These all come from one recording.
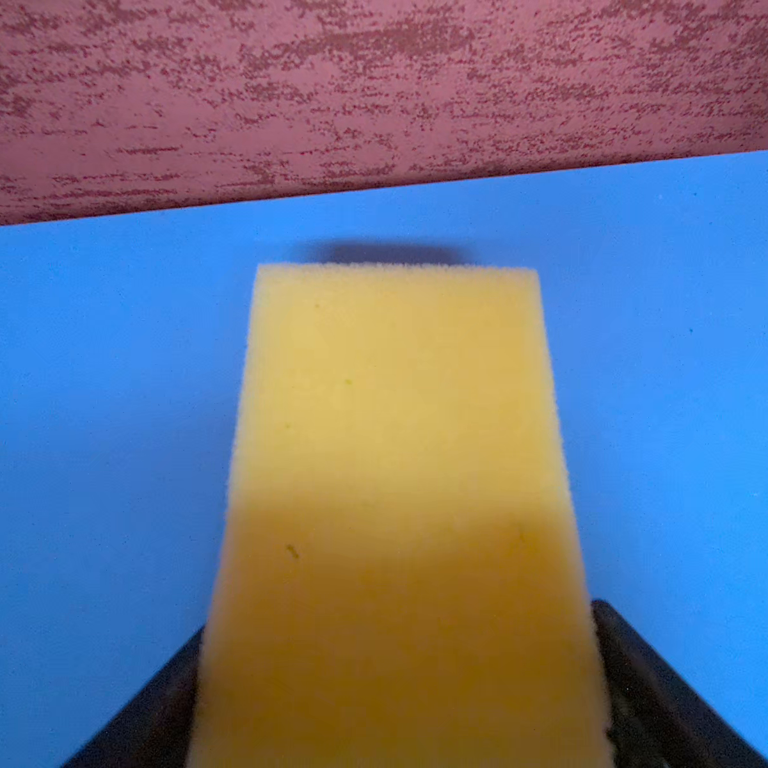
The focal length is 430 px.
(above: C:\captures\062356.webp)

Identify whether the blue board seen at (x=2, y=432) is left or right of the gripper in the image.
Left.
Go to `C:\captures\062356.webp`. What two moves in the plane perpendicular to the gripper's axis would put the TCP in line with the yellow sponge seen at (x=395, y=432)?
Left 0.3 cm, then up 3.8 cm.
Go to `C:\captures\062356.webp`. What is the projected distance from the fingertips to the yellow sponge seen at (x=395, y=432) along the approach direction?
1.5 cm.
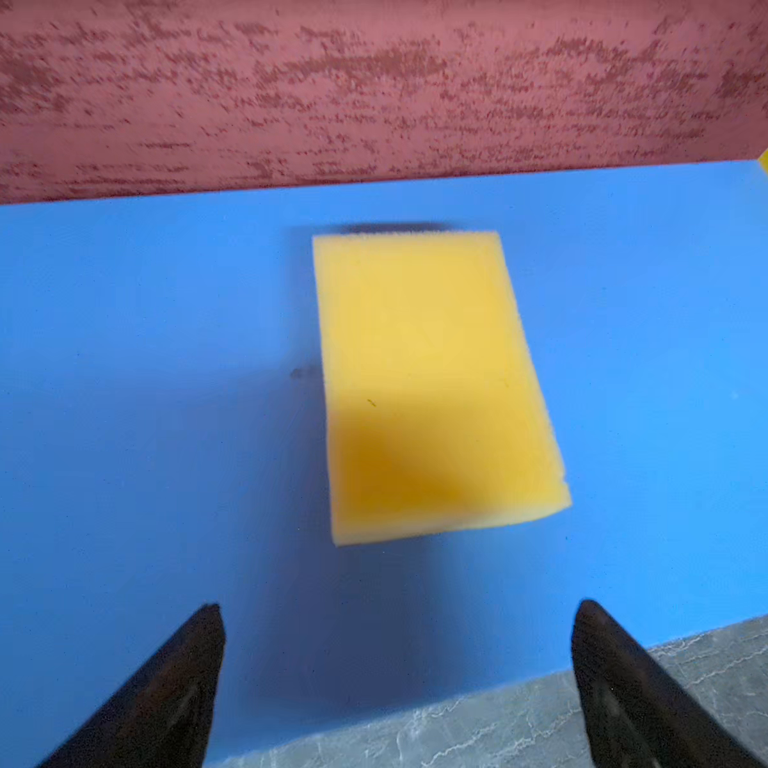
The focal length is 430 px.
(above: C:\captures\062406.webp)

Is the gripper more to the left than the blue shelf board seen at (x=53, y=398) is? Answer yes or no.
No.
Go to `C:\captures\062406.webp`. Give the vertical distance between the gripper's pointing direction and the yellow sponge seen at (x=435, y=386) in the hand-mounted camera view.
Up 2.3 cm.
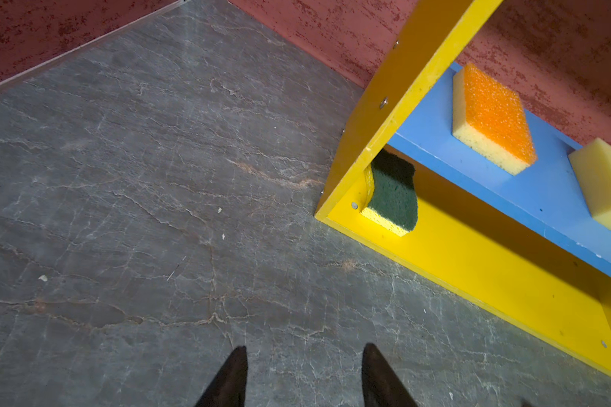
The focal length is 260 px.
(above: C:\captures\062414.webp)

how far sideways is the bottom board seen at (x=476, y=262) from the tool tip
Right 24.6 cm.
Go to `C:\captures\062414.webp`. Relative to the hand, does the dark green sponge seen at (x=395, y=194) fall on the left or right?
Right.
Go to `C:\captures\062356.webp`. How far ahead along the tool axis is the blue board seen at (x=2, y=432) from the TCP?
3.9 cm.
